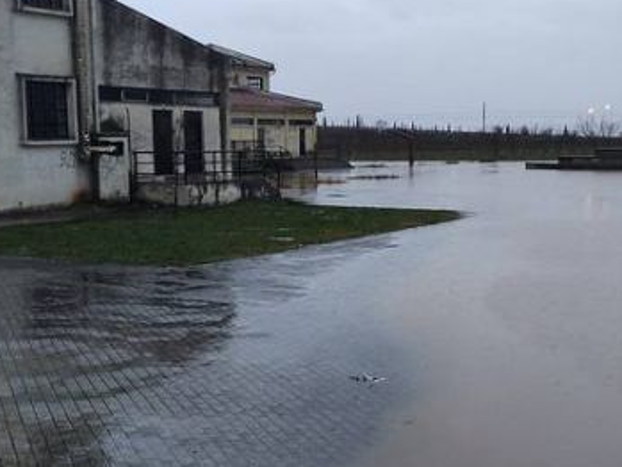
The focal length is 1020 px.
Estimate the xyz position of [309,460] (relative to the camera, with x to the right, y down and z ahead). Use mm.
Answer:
(-12, 1491, 6657)

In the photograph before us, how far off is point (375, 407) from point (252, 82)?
175 feet

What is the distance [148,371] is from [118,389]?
0.67 m

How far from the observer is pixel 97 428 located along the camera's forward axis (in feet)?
24.1

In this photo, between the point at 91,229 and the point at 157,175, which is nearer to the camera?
the point at 91,229

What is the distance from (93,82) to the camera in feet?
84.1

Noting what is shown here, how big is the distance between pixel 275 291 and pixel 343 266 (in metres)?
2.64

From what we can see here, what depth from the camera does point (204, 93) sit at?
1195 inches

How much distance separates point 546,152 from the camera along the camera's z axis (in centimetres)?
7887

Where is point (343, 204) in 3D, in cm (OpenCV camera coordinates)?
(93, -85, 2942)

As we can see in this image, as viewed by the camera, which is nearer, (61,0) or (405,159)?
(61,0)

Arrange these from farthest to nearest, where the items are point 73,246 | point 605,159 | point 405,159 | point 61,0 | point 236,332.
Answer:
point 405,159, point 605,159, point 61,0, point 73,246, point 236,332

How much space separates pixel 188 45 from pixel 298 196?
629 cm

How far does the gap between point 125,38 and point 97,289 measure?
14734mm

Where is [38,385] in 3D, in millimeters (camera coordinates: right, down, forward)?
(-2256, 1266, 8566)

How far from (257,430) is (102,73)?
2063 cm

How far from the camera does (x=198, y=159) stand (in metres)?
30.6

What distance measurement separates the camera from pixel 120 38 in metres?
27.0

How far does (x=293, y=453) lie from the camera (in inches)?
268

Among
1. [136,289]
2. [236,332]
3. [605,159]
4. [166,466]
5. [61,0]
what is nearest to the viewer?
[166,466]

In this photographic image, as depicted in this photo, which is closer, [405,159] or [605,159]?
[605,159]

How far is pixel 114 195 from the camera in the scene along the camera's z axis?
2623 cm

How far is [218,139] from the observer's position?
3134 cm
